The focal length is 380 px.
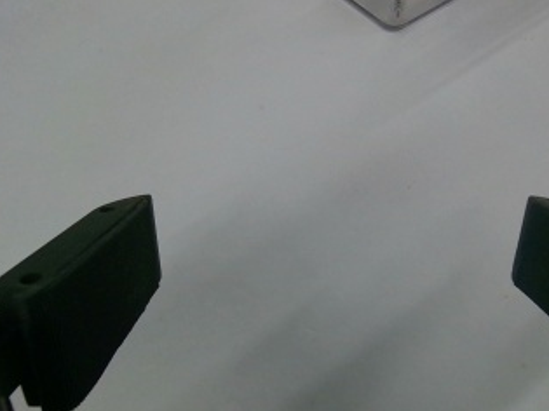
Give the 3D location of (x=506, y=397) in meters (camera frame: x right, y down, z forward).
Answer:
(0.074, 0.061, 0.113)

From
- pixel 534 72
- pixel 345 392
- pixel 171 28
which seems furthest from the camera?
pixel 171 28

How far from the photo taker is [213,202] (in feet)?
0.54

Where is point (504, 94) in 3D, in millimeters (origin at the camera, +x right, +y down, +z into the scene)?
(109, -53, 169)

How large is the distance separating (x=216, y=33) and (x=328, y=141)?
100 millimetres

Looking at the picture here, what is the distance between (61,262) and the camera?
7.0 centimetres

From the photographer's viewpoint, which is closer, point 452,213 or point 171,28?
point 452,213

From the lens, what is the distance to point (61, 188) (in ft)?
0.59

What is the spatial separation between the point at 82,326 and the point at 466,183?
14.2cm

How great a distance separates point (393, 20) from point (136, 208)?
17.7cm

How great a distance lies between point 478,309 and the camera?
127 millimetres

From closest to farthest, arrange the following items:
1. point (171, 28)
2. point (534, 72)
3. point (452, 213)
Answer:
1. point (452, 213)
2. point (534, 72)
3. point (171, 28)

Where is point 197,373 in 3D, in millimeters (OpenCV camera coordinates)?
(-26, 58, 132)

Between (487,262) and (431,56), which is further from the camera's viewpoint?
(431,56)

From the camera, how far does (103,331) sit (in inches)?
3.00

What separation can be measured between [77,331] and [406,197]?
0.407 feet

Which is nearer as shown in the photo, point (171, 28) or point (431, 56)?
point (431, 56)

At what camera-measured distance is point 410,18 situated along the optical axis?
0.655 feet

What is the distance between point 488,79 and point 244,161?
0.409 feet

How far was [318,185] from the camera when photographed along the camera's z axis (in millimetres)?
161

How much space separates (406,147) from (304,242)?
0.06 metres

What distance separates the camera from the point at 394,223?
5.80 inches

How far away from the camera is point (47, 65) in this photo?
223 millimetres
